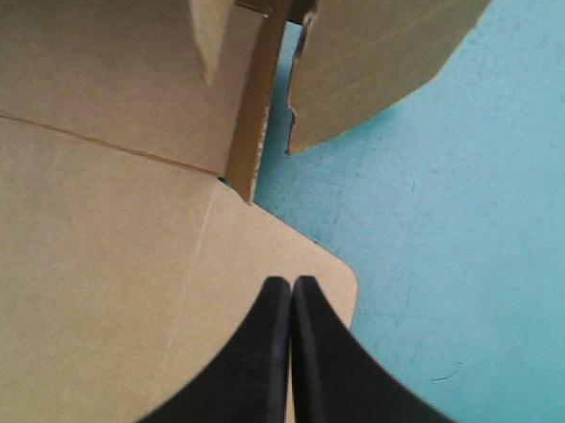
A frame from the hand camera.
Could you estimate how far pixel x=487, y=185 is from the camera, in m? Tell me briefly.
The distance from the camera to pixel x=487, y=185 is 0.293m.
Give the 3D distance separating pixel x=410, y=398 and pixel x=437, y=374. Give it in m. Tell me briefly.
Pixel x=410, y=398 and pixel x=437, y=374 sit about 0.236m from each other.
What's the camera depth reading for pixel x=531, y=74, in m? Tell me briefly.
The z-distance from the camera to pixel x=531, y=74 is 0.299m.
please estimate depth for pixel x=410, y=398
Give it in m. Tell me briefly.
The estimated depth of pixel x=410, y=398 from the camera is 0.071m.
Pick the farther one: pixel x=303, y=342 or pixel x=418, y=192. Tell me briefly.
Between pixel x=303, y=342 and pixel x=418, y=192, the one lying at greater depth is pixel x=418, y=192.
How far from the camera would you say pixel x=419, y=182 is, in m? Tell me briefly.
In camera coordinates, pixel x=419, y=182 has a depth of 0.292m.
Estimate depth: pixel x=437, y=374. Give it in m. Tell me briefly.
The distance from the camera to pixel x=437, y=374 is 0.285m.
